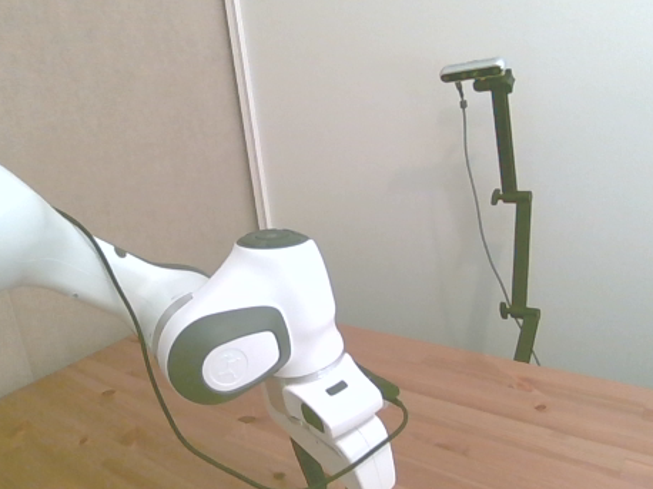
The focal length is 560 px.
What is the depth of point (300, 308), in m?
0.505
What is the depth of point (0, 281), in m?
0.403
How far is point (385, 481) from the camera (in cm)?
51.4
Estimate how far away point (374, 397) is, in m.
0.514
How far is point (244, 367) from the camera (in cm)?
47.6
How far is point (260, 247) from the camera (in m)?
0.496
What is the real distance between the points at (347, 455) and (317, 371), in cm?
7.8
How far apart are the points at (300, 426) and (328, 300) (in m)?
0.163
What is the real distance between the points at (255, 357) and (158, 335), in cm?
8.9
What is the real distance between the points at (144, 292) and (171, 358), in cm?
11.1
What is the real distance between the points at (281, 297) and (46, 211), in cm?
20.5
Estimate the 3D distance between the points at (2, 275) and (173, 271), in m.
0.193
